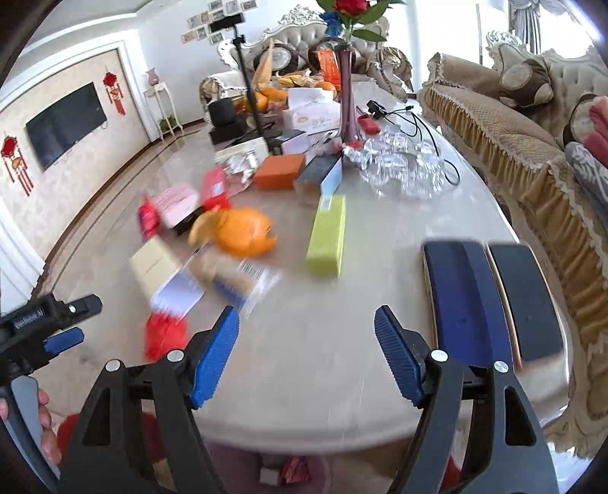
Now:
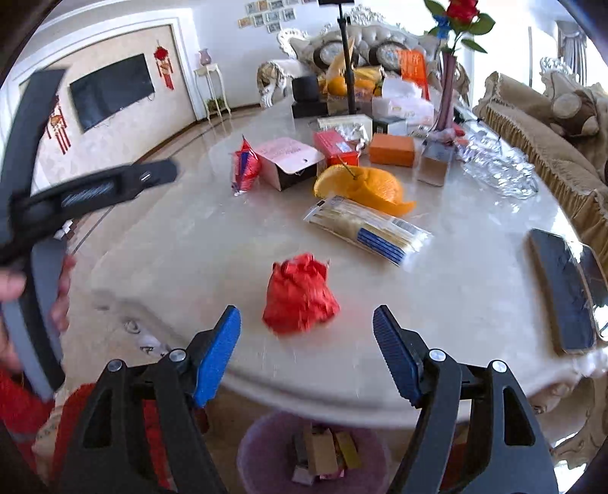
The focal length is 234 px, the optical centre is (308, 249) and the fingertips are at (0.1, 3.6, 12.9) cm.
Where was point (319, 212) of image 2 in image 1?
[192, 261]
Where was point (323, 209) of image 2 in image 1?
[195, 258]
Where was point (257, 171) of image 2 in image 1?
[156, 224]
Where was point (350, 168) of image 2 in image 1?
[214, 215]
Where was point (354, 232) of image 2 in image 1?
[210, 281]
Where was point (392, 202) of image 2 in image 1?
[243, 246]
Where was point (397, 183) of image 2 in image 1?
[259, 220]
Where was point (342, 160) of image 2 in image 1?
[215, 203]
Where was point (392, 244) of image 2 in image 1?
[235, 291]
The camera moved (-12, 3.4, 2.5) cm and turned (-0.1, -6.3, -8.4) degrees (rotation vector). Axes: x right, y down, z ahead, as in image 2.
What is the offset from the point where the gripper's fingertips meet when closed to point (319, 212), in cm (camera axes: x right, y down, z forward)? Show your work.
Same point in image 1: (192, 261)
Lens distortion: too large to triangulate
Depth by eye ≈ 24.0 cm
Right of the camera = (x - centre x) × depth / focal length = (319 - 308) × 24.0 / 234 = 1.1 cm
Down from the camera = (y - centre y) × depth / focal length = (212 - 249) × 24.0 / 234 = -3.8 cm
Offset = (right, down, depth) - fingertips = (1.1, -3.8, 24.0) - (0.1, 3.6, 12.9) = (1.0, -7.4, 11.1) cm
Would the fingertips close on that exact spot? no
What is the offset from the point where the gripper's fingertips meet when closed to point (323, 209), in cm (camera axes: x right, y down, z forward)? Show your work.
Same point in image 1: (195, 258)
Lens distortion: too large to triangulate
Depth by eye ≈ 23.9 cm
Right of the camera = (x - centre x) × depth / focal length = (323 - 308) × 23.9 / 234 = 1.5 cm
Down from the camera = (y - centre y) × depth / focal length = (209 - 249) × 23.9 / 234 = -4.1 cm
Offset = (right, down, depth) - fingertips = (1.5, -4.1, 23.9) - (0.1, 3.6, 12.9) = (1.4, -7.7, 11.0) cm
Would the fingertips close on that exact spot? no
